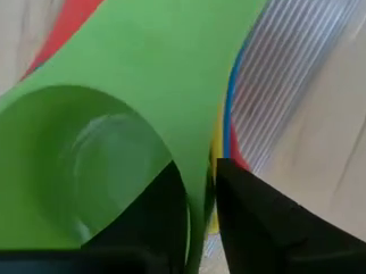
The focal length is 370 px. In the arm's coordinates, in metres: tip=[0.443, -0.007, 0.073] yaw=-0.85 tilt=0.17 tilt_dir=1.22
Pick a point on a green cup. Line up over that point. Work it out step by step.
Green cup: pixel (72, 165)
Where the gripper would land: (200, 176)
Error right in the image ≈ -0.049 m
Error up in the image ≈ -0.007 m (as if seen from straight overhead; perspective puts the point's pixel above the landing spot)
Image right, in the arm's axes = (cos(yaw), sin(yaw)) = (cos(-0.85), sin(-0.85)) = (0.660, -0.751)
Image up, in the arm's axes = (-sin(yaw), cos(yaw)) = (0.751, 0.660)
Move = error right × image right + error up × image up = -0.049 × (0.660, -0.751) + (-0.007) × (0.751, 0.660) = (-0.038, 0.032) m
Goal = tip + move = (0.443, -0.007) + (-0.038, 0.032) = (0.405, 0.025) m
Distance to move = √((-0.038)² + 0.032²) = 0.050 m
Lined up already (within 0.02 m)? 0.050 ≥ 0.02, so no
